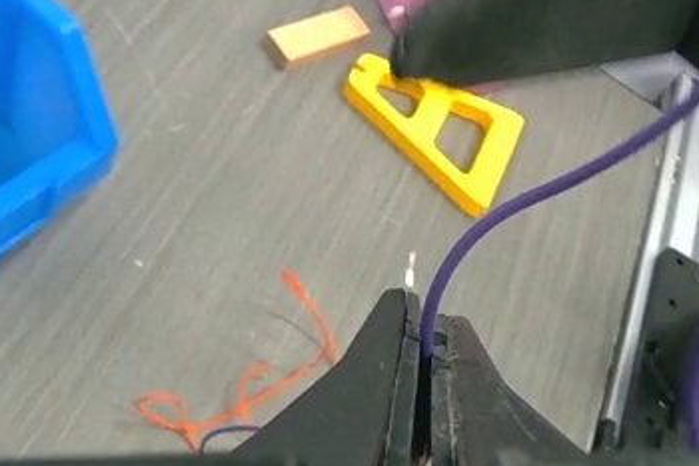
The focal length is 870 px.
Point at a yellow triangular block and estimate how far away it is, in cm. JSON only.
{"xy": [470, 187], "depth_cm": 58.8}
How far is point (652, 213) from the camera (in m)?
0.684
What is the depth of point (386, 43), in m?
0.641
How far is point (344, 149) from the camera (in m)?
0.577
